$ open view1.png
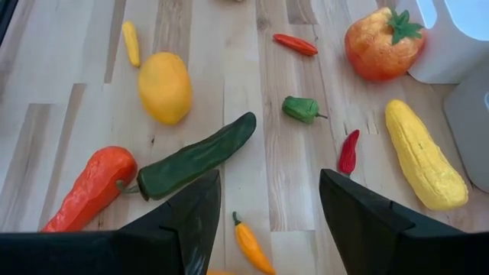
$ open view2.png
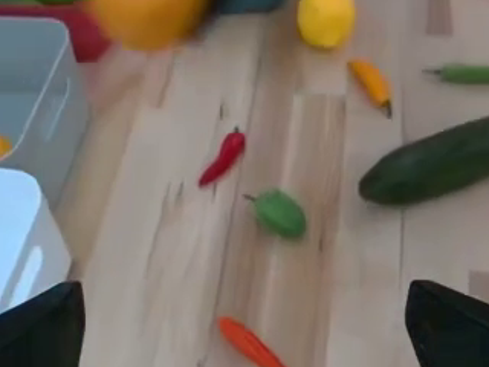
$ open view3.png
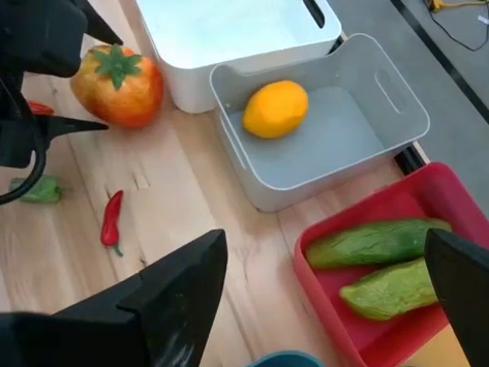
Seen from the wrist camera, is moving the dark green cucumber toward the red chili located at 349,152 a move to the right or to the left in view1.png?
right
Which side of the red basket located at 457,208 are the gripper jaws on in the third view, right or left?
left
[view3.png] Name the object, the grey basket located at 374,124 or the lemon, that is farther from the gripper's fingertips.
grey basket
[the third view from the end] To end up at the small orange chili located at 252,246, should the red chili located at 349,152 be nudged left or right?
left
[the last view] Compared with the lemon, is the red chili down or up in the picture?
down
